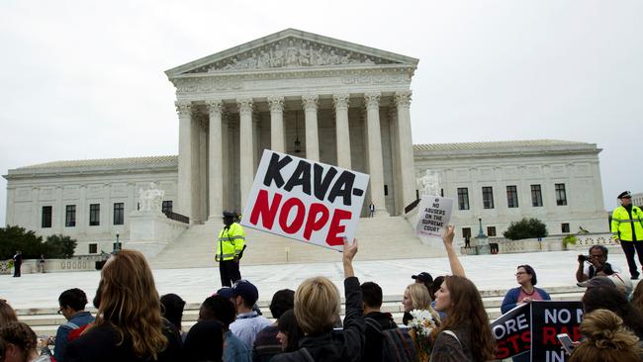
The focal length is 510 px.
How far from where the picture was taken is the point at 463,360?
3254mm

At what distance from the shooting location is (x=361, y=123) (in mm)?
53062

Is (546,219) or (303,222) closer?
(303,222)

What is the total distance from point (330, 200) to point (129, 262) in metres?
3.71

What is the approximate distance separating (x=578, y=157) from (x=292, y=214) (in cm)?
5666

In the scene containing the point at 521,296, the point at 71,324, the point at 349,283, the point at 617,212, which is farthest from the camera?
the point at 617,212

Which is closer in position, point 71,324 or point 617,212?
point 71,324

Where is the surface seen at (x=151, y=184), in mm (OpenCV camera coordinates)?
(-11572, 236, 35000)

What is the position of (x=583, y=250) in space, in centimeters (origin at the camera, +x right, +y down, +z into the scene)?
(1770, 472, 3472)

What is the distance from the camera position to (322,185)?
6.54 meters

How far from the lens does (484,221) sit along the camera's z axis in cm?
5453

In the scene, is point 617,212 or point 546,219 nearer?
point 617,212

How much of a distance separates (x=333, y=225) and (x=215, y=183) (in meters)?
38.7

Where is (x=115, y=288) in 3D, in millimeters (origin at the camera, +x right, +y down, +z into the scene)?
(-1193, 621, 2967)

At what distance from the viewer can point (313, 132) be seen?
44719mm

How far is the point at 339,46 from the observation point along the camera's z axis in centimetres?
4609

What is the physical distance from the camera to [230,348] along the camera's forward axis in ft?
14.2

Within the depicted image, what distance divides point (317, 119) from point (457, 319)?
46140 mm

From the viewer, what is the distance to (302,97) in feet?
149

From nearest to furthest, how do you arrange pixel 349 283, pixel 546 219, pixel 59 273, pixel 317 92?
pixel 349 283 < pixel 59 273 < pixel 317 92 < pixel 546 219

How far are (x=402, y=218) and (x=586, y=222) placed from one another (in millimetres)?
25015

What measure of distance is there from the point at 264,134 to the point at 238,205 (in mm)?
7865

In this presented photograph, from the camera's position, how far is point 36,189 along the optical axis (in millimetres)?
56250
